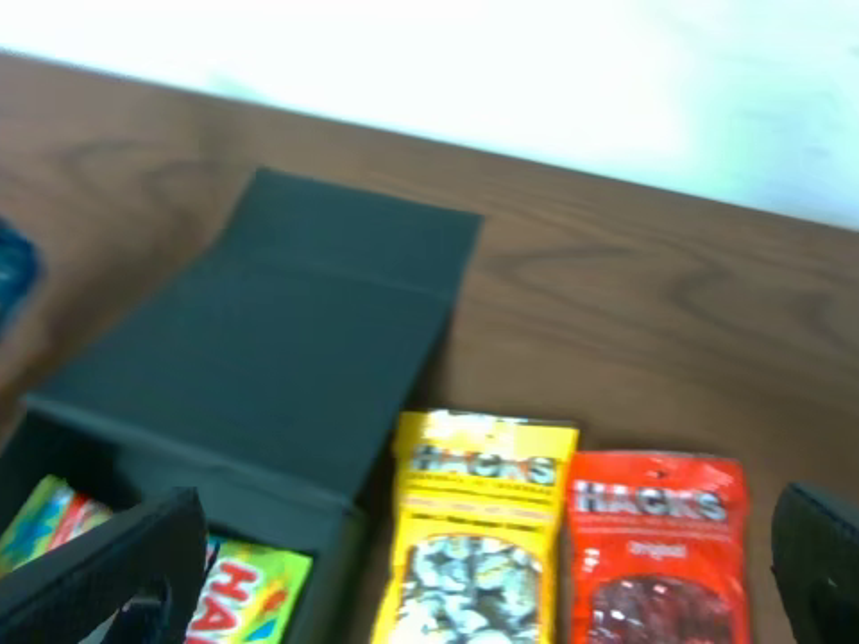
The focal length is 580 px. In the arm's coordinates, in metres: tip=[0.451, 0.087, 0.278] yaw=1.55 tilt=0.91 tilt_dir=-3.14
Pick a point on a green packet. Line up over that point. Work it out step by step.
Green packet: at (256, 578)
Going straight down, the gripper lands at: (496, 598)
Gap right in the image ≈ -0.143 m
Gap up in the image ≈ 0.010 m
Image right, in the arm's axes = (cos(yaw), sin(yaw)) = (cos(1.55), sin(1.55)) = (0.021, 1.000)
Image up, in the arm's axes = (-sin(yaw), cos(yaw)) = (-1.000, 0.021)
Move = gap right * image right + gap up * image up = -0.143 * (0.021, 1.000) + 0.010 * (-1.000, 0.021) = (-0.013, -0.143) m
Target = tip + move = (0.451, 0.087) + (-0.013, -0.143) = (0.438, -0.056) m
Length of the move = sqrt((-0.013)^2 + (-0.143)^2) = 0.144 m
Lined up before the move (within 0.02 m)? 0.144 >= 0.02, so no
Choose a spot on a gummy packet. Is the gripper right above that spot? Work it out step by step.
Gummy packet: at (657, 503)
Going straight down, the gripper lands at: (496, 598)
Gap right in the image ≈ 0.096 m
Gap up in the image ≈ 0.051 m
Image right, in the arm's axes = (cos(yaw), sin(yaw)) = (cos(1.55), sin(1.55)) = (0.021, 1.000)
Image up, in the arm's axes = (-sin(yaw), cos(yaw)) = (-1.000, 0.021)
Move = gap right * image right + gap up * image up = 0.096 * (0.021, 1.000) + 0.051 * (-1.000, 0.021) = (-0.049, 0.097) m
Target = tip + move = (0.451, 0.087) + (-0.049, 0.097) = (0.402, 0.184) m
Length of the move = sqrt((-0.049)^2 + 0.097^2) = 0.109 m
Lined up (within 0.02 m)? 0.109 >= 0.02, so no
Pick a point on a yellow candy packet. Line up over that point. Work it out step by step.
Yellow candy packet: at (482, 464)
Going straight down, the gripper lands at: (496, 598)
Gap right in the image ≈ -0.009 m
Gap up in the image ≈ 0.076 m
Image right, in the arm's axes = (cos(yaw), sin(yaw)) = (cos(1.55), sin(1.55)) = (0.021, 1.000)
Image up, in the arm's axes = (-sin(yaw), cos(yaw)) = (-1.000, 0.021)
Move = gap right * image right + gap up * image up = -0.009 * (0.021, 1.000) + 0.076 * (-1.000, 0.021) = (-0.076, -0.007) m
Target = tip + move = (0.451, 0.087) + (-0.076, -0.007) = (0.375, 0.080) m
Length of the move = sqrt((-0.076)^2 + (-0.007)^2) = 0.076 m
Lined up before the move (within 0.02 m)? 0.076 >= 0.02, so no
